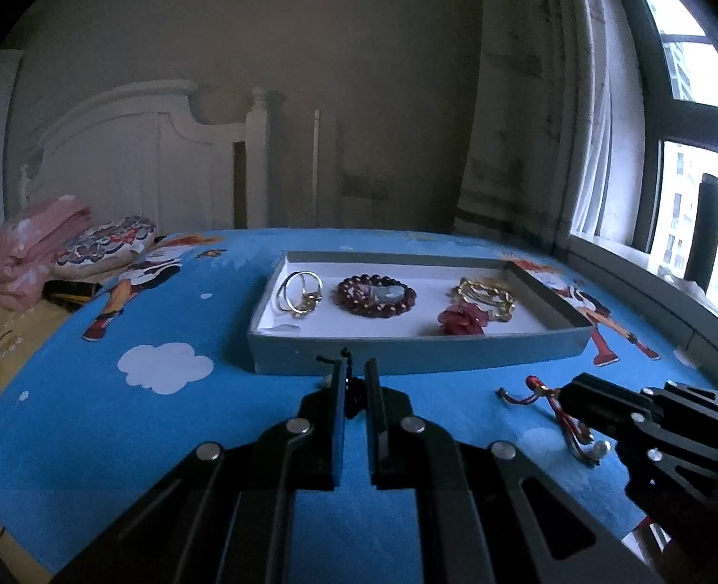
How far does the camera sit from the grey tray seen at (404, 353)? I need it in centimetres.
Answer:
Estimated at 19 centimetres.
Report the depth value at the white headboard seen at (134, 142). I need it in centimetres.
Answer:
Approximately 76 centimetres.
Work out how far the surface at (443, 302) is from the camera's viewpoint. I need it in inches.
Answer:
12 inches or so.
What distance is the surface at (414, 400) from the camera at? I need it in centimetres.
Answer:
Approximately 18 centimetres.
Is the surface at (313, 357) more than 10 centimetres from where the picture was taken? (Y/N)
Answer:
Y
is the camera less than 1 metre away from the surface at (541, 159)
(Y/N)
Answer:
Y
